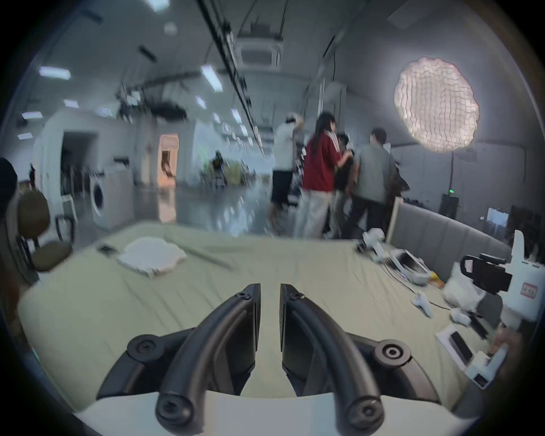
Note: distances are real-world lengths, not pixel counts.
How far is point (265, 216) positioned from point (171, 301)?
2.976 metres

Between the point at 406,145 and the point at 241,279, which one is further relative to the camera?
the point at 406,145

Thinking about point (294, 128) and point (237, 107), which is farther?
point (237, 107)

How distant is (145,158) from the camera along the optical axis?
5069mm

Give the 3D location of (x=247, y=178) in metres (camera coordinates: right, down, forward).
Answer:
(-1.096, -1.704, 6.652)

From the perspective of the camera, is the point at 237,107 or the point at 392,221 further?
the point at 237,107

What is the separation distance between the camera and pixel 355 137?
5.640 m

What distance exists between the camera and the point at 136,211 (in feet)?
8.373

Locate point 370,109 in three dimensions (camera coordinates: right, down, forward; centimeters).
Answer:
(418.1, -466.9, 502.8)

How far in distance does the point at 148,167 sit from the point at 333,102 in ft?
26.041

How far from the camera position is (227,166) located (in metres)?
6.465

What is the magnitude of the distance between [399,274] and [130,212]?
121.69 inches

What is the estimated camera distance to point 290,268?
674 millimetres

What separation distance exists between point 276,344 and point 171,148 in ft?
24.518

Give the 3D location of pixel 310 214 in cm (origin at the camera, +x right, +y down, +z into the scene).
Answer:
(38.6, -4.1, 162.2)

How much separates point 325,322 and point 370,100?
7.667 metres

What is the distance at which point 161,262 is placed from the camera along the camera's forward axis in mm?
512

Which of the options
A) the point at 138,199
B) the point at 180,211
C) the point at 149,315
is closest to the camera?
the point at 149,315

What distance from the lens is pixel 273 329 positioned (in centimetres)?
35.9

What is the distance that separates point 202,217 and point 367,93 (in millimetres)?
6992

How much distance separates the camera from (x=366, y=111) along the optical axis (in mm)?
5105

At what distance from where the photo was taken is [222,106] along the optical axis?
557.0 centimetres

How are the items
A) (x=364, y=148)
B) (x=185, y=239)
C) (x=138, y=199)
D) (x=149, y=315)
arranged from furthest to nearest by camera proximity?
(x=138, y=199)
(x=364, y=148)
(x=185, y=239)
(x=149, y=315)
